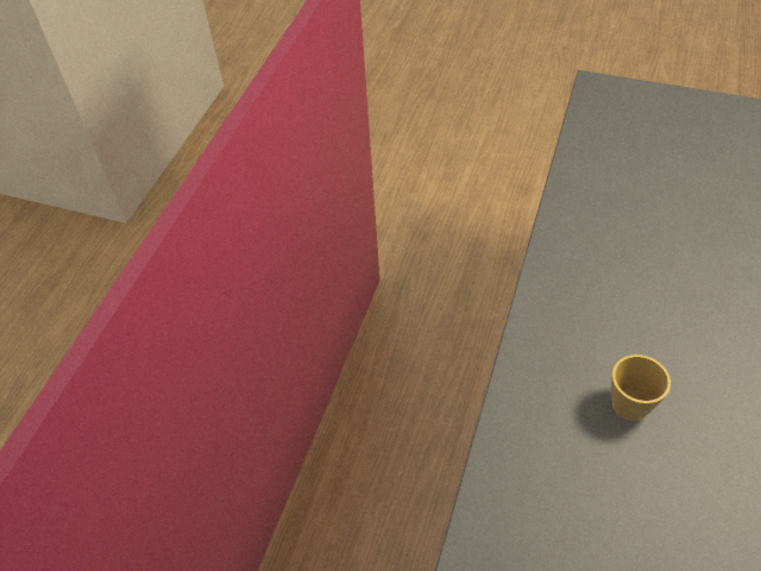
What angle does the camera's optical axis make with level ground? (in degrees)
About 52°

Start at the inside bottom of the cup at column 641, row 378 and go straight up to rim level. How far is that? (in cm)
About 5.1cm

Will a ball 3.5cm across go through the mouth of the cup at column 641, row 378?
Yes

